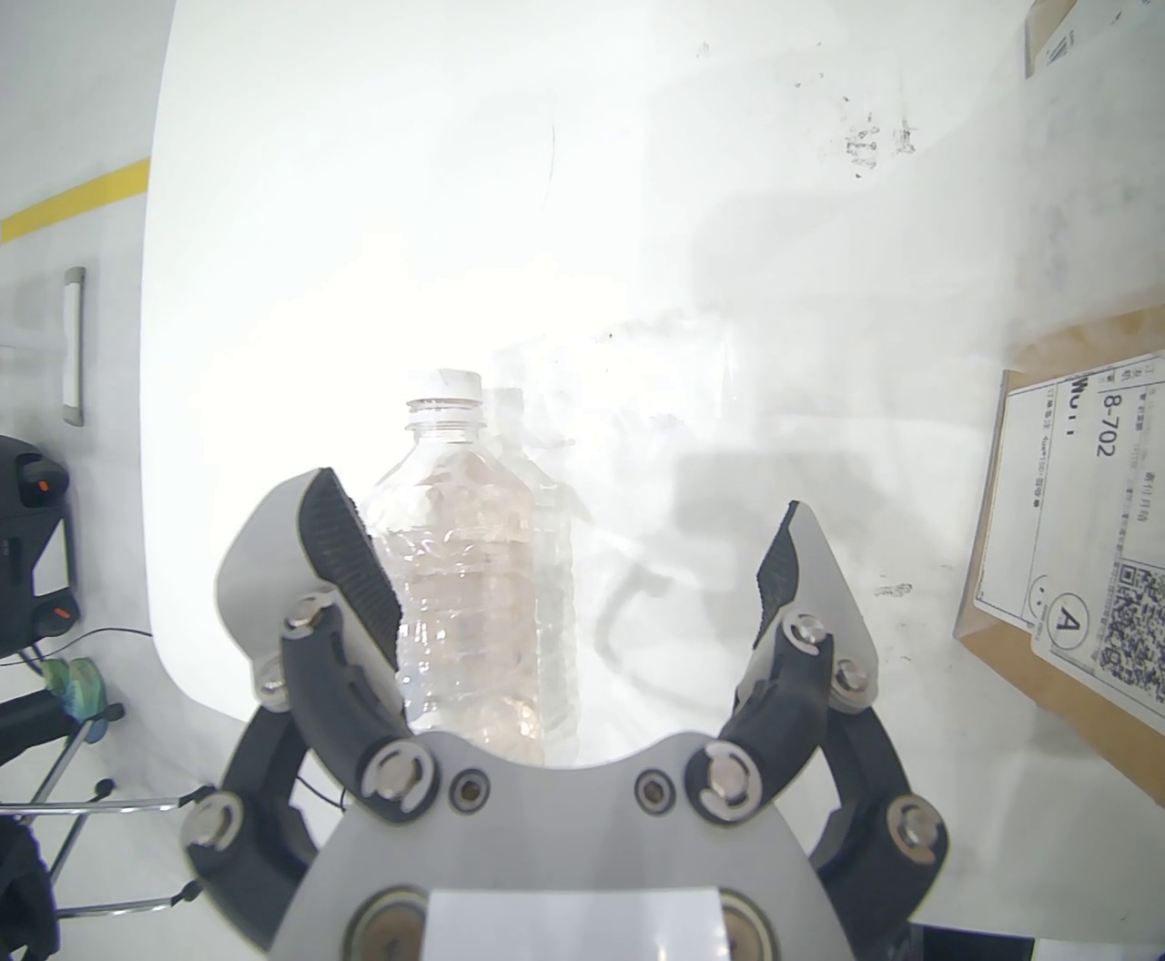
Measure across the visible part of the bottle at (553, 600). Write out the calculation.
Real size ~ 16.3 cm
Opposite edges: (517, 389), (576, 727)
Size in pixels = sqrt((576 - 517)**2 + (727 - 389)**2) = 343 px
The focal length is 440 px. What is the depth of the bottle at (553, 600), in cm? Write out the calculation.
Depth = focal length * real size / size in pixels = 440 * 16.3 / 343 = 20.9 cm
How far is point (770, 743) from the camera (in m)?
0.063
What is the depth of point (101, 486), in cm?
124.4
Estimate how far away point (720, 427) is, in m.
0.175
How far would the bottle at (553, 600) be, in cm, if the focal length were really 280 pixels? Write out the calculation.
Depth = focal length * real size / size in pixels = 280 * 16.3 / 343 = 13.3 cm
